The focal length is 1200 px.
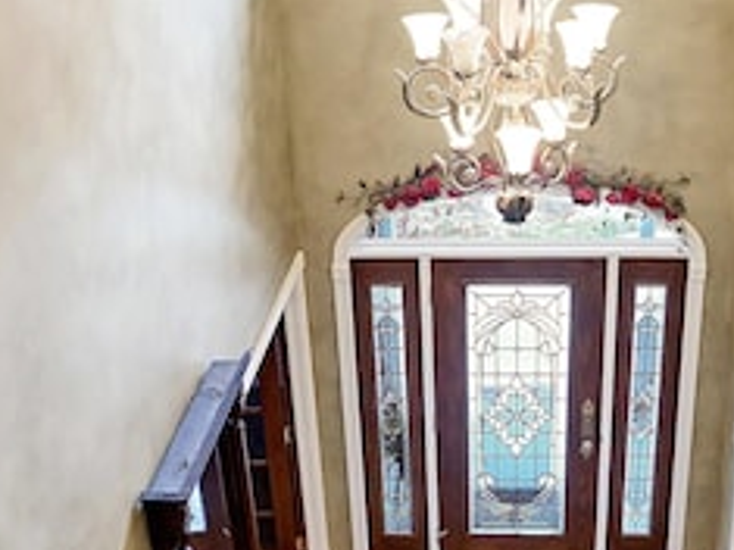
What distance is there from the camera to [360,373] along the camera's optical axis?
20.8 ft

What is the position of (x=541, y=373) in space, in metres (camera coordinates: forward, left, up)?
(6.30, -0.93, -0.52)

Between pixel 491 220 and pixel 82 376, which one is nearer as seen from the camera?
pixel 82 376

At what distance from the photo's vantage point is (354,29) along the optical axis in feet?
18.3

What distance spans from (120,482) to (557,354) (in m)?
3.30

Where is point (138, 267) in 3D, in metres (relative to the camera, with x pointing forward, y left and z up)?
(3.58, 0.65, 0.02)

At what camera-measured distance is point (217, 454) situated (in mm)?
4472

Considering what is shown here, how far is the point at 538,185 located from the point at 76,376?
322 centimetres

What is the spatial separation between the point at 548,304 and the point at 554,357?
310mm

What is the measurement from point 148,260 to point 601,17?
1505mm

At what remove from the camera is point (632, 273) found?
19.6 feet

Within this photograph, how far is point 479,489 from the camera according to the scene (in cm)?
660

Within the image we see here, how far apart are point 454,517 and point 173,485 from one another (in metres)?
3.27

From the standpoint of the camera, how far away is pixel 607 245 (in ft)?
19.4

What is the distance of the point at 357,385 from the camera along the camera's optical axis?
251 inches

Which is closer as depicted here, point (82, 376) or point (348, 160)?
point (82, 376)

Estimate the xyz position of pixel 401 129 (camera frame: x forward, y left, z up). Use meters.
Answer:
(5.74, -0.17, 0.69)

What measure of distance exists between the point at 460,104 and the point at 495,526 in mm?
3645

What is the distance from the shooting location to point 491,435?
6490 millimetres

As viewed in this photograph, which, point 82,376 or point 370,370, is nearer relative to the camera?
point 82,376

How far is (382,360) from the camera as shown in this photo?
6.34 m
